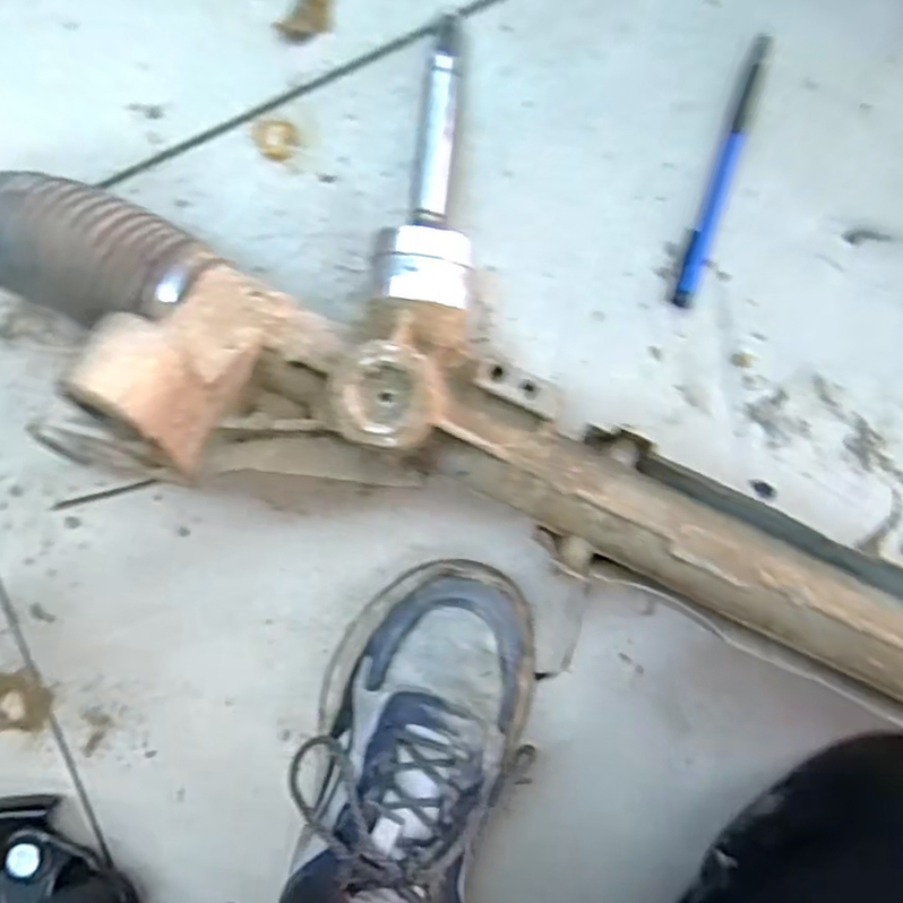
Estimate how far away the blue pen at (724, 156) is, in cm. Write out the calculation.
Edges: (769, 36), (678, 307)
Actual span across the view ≈ 14.8 cm
Span in pixels = sqrt((769 - 678)^2 + (307 - 36)^2) = 286 px
Focal length ≈ 760 px
Distance = focal length * actual span / span in pixels = 760 * 14.8 / 286 = 39.3 cm
